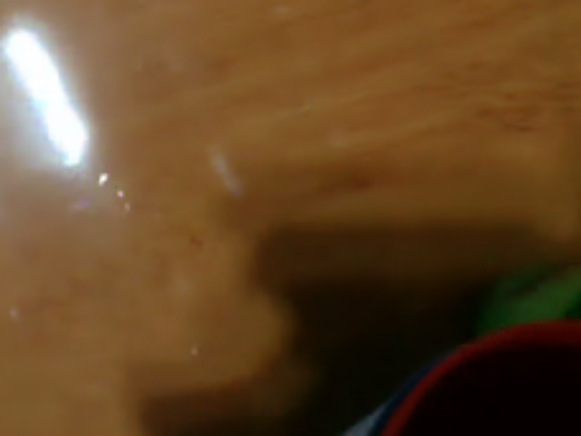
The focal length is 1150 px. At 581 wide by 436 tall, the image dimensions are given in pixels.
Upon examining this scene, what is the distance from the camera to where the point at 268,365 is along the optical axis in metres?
0.417

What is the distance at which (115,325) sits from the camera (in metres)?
0.409

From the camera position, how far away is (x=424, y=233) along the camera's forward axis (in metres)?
0.422

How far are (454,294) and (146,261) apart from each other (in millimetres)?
112

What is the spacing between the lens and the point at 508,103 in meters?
0.423

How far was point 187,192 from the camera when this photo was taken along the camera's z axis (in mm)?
409

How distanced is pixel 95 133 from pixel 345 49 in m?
0.093

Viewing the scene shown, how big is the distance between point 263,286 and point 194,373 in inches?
1.57

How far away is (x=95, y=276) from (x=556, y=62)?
180 millimetres

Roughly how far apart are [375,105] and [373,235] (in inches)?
1.82

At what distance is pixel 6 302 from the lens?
0.403m

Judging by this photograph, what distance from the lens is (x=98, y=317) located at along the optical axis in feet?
1.337

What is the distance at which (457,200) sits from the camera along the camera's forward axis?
0.423 meters

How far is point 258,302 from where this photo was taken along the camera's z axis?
0.415m

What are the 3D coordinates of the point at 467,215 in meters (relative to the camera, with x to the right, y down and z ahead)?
(0.063, -0.001, 0.423)

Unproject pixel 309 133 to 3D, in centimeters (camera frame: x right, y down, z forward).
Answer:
(0.7, -3.0, 41.4)

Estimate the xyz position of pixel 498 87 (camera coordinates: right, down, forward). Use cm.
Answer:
(7.3, -4.6, 42.2)

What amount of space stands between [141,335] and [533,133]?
0.157 meters
